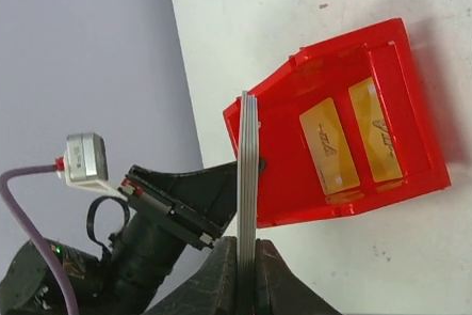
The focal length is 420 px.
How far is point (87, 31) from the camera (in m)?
0.691
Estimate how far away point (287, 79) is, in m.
0.328
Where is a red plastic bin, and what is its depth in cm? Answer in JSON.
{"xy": [350, 145], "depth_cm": 38.2}
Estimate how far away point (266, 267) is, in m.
0.108
